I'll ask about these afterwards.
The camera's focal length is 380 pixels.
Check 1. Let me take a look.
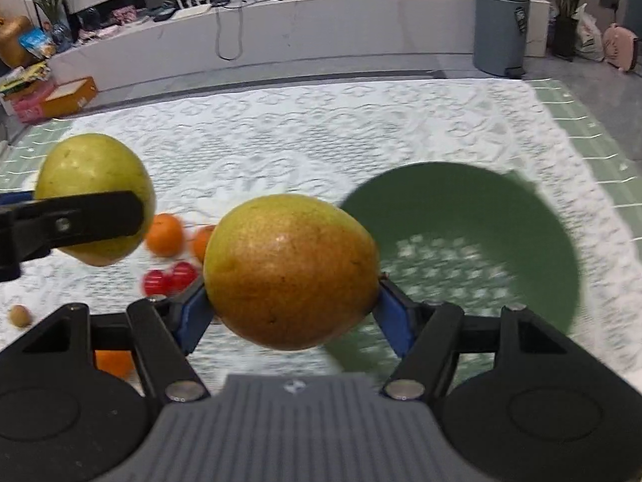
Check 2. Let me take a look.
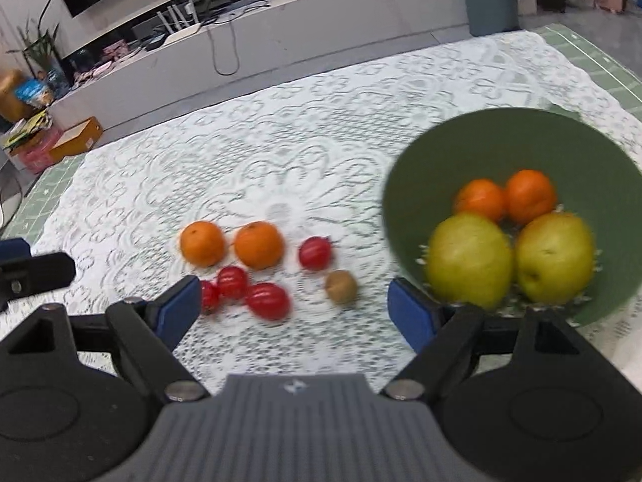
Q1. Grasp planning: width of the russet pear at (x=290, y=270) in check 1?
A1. Around 6.1 cm across.

